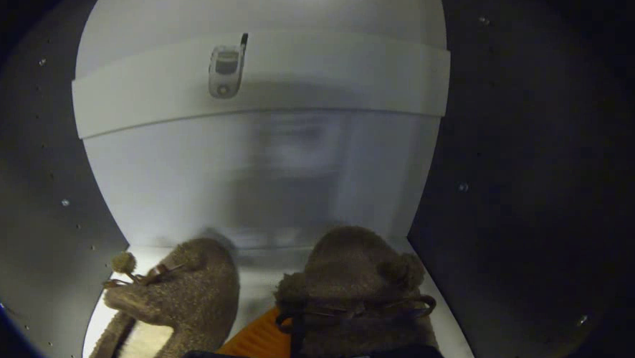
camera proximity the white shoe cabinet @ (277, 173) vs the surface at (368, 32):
surface at (368, 32)
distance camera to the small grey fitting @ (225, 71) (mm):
139
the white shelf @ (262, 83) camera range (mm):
147
